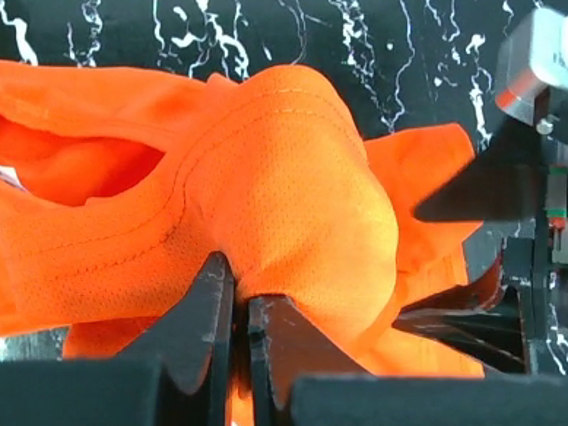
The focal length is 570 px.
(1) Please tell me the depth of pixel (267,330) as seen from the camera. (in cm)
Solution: 9.3 cm
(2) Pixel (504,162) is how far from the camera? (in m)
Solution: 0.314 m
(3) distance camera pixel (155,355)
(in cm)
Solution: 8.1 cm
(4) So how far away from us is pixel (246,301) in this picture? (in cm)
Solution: 11.1 cm
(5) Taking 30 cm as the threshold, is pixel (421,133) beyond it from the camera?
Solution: yes
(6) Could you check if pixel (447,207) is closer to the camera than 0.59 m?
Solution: yes
